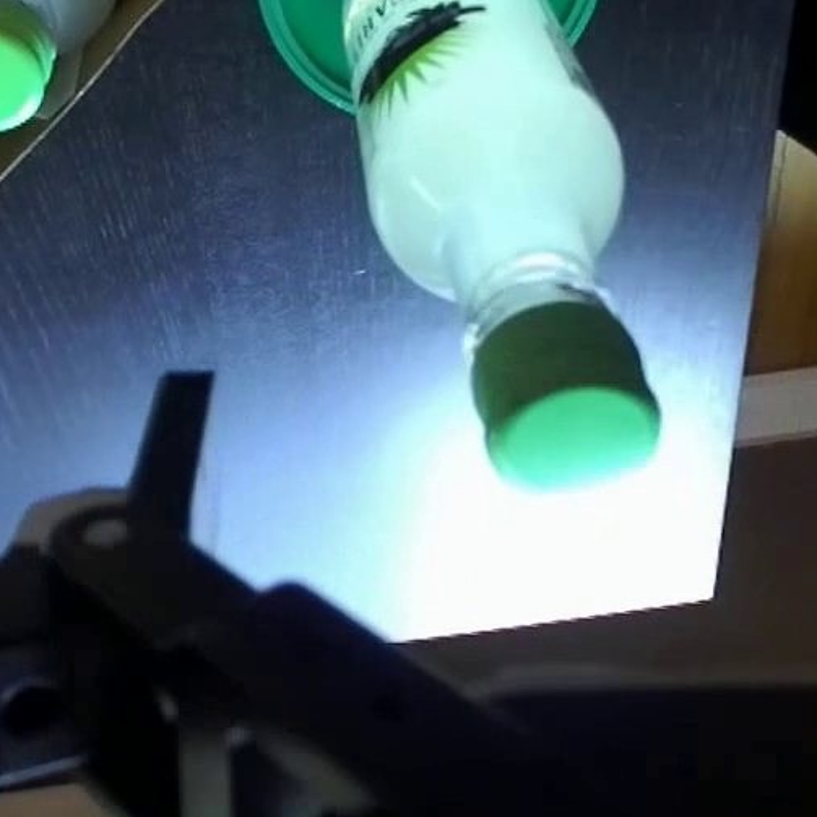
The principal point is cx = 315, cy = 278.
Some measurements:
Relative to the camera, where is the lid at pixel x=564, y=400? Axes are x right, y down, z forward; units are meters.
0.036, 0.017, 0.171

